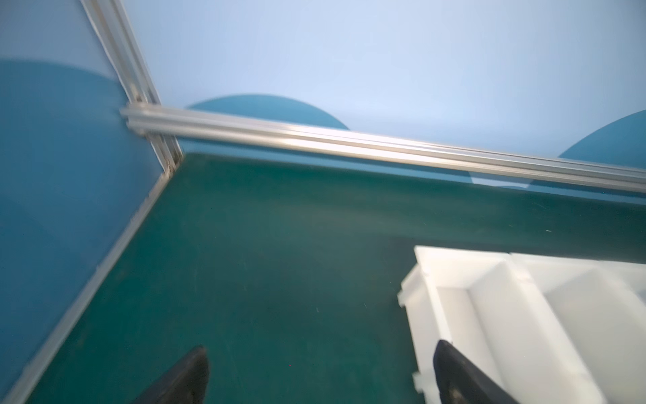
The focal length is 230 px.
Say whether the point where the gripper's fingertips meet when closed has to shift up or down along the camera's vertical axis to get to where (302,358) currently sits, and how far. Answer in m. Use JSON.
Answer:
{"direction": "down", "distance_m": 0.100}

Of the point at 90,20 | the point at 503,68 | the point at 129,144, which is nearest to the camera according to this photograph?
the point at 90,20

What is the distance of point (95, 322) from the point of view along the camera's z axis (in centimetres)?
25.5

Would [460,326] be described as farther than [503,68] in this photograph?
No

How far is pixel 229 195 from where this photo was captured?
1.272ft

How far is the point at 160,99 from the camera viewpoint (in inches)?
15.26

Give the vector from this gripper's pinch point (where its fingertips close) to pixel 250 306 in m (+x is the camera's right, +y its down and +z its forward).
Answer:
(-0.085, 0.056, 0.188)

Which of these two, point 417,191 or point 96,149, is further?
point 417,191

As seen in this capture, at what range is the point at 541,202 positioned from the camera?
0.462 m

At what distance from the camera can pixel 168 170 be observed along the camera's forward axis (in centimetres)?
43.4

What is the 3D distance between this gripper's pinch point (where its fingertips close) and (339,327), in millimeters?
202

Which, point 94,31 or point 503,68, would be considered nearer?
point 94,31

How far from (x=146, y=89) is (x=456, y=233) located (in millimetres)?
560

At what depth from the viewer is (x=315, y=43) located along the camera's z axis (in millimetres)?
326

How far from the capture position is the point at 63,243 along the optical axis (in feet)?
0.896

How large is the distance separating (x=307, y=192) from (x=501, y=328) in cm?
32.1

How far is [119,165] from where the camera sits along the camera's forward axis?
35.0cm

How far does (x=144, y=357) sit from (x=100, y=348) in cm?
4.8

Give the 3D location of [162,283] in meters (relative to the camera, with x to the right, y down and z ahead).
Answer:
(-0.200, 0.081, 0.288)

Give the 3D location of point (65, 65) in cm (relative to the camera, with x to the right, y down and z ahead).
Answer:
(-30.0, -16.6, 26.8)

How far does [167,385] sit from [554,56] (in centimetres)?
53.5

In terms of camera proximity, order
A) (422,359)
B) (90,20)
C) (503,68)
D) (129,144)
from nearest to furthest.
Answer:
(422,359)
(90,20)
(503,68)
(129,144)

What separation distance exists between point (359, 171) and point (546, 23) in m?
0.313

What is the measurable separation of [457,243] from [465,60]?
262 mm

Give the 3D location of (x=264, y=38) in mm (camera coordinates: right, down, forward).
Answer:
(-80, -236, 324)

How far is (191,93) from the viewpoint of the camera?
379mm

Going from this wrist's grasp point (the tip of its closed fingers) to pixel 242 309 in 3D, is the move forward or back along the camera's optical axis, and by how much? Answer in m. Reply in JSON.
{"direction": "forward", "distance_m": 0.185}
